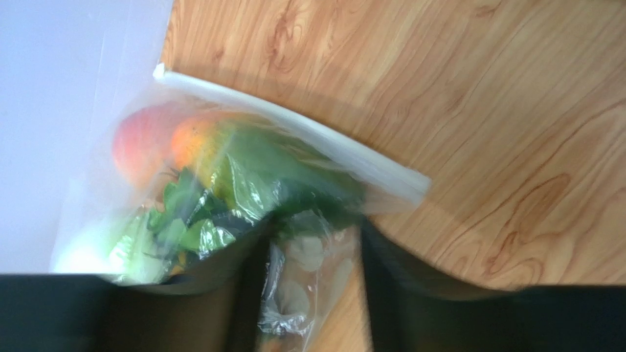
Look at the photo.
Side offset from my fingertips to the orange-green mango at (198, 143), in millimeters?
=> Left by 66 millimeters
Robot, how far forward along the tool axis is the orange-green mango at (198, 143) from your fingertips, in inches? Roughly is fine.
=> 2 inches
